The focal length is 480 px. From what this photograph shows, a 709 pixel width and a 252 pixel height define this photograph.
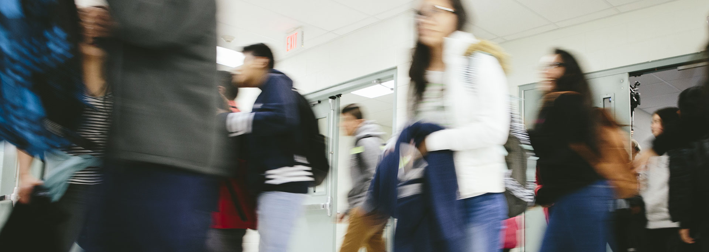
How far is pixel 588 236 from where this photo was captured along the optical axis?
165cm

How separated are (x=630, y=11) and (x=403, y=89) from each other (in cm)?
236

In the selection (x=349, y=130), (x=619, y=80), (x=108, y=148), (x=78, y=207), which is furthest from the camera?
(x=619, y=80)

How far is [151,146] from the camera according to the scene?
0.73m

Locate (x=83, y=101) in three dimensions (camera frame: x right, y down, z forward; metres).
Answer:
(-0.45, -0.04, 0.80)

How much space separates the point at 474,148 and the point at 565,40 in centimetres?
441

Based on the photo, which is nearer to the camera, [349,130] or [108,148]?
[108,148]

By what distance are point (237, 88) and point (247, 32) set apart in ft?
12.2

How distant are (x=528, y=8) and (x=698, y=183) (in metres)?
3.68

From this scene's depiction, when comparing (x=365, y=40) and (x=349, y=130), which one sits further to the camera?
(x=365, y=40)

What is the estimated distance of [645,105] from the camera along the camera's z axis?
8.49 metres

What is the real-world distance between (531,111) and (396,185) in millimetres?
4296

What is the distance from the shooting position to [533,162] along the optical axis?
8.28 ft

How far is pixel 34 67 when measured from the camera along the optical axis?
27.6 inches

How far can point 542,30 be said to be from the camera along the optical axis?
5.30 metres

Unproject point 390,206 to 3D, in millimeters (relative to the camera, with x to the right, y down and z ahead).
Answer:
(129, 292, 1747)

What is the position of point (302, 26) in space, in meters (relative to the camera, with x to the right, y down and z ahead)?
(-0.61, -1.18, 5.70)

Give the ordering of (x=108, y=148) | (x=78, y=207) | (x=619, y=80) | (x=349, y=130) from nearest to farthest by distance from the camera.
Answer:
1. (x=108, y=148)
2. (x=78, y=207)
3. (x=349, y=130)
4. (x=619, y=80)

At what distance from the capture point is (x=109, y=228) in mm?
731

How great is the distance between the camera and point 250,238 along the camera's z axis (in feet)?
20.7

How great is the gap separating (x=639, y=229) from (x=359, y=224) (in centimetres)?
264

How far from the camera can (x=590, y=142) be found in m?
1.81

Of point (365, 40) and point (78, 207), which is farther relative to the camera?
point (365, 40)
